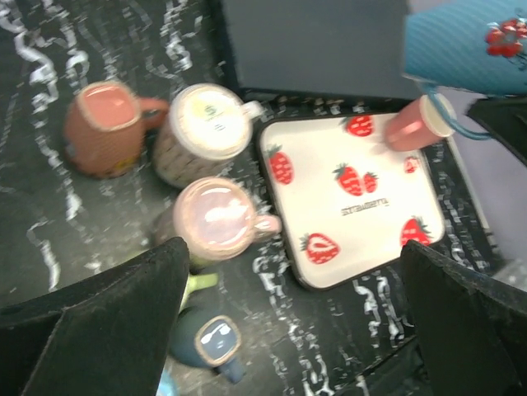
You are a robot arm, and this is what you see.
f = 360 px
1. Would a leftward sideways sweep of the gripper, in the camera's view, be the direction that could clip the brown mug near [108, 124]?
yes
2. A tool is carried from the brown mug near [108, 124] straight over to the light blue mug near [478, 41]. Does it head left or right in the picture?
right
3. Is it true that the light blue mug near [478, 41] is anywhere but the right half of the image?
no
